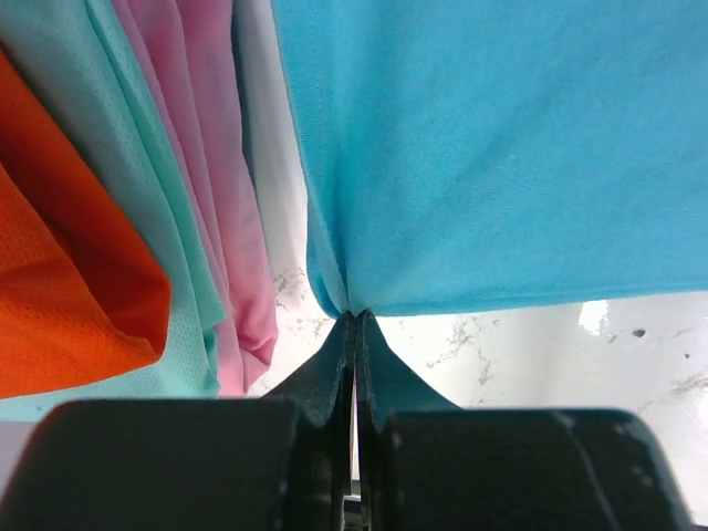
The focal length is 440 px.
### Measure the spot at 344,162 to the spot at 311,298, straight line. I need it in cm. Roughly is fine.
Looks like 9 centimetres.

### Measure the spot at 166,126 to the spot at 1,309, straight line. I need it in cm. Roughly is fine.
Looks like 7 centimetres.

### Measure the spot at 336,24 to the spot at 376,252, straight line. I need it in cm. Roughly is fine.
Looks like 8 centimetres.

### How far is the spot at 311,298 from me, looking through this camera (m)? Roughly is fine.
0.24 metres.

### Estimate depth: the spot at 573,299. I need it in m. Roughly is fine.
It's roughly 0.19 metres from the lens.

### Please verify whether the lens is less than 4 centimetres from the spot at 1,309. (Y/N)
N.

